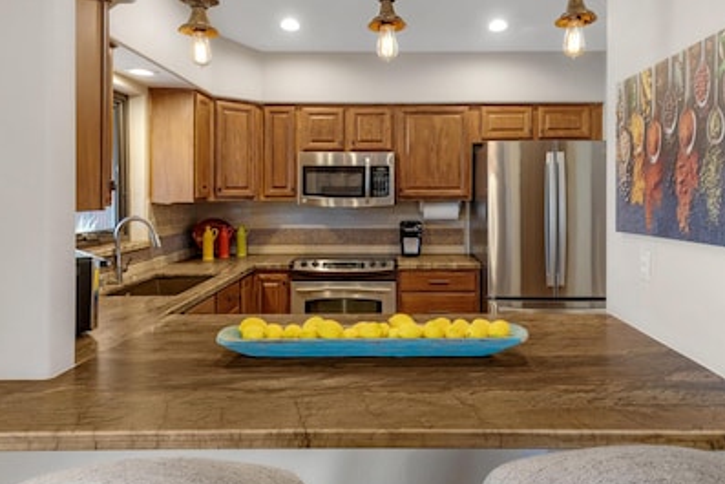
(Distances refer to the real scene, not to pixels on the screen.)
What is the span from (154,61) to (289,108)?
153cm

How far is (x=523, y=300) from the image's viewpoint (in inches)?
140

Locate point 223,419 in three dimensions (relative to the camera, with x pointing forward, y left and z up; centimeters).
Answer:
(106, 26, -33)

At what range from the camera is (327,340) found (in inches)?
57.1

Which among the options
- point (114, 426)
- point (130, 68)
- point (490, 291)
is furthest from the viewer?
point (490, 291)

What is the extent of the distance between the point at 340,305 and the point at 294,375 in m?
2.64

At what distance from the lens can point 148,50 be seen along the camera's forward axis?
9.33 feet

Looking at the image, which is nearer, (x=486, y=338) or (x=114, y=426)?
(x=114, y=426)

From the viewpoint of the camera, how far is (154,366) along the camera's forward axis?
4.68 ft

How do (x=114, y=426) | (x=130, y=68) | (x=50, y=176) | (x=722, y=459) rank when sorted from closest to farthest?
(x=722, y=459) < (x=114, y=426) < (x=50, y=176) < (x=130, y=68)

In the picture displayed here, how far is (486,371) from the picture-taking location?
1349 mm

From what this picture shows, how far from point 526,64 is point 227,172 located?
8.28ft

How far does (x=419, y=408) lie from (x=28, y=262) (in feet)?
3.14

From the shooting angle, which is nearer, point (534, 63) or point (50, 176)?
point (50, 176)

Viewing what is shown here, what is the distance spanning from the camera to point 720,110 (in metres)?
1.24

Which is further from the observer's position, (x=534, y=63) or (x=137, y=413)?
(x=534, y=63)

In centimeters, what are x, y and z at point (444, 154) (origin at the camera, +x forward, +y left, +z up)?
(425, -66, 71)

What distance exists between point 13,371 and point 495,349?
1.16 meters

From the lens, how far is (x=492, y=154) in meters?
3.62

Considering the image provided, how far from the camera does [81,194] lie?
152 cm

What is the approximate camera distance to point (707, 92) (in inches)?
50.7

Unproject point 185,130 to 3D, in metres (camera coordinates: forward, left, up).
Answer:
(3.66, 1.19, 0.76)

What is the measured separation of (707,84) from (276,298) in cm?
316
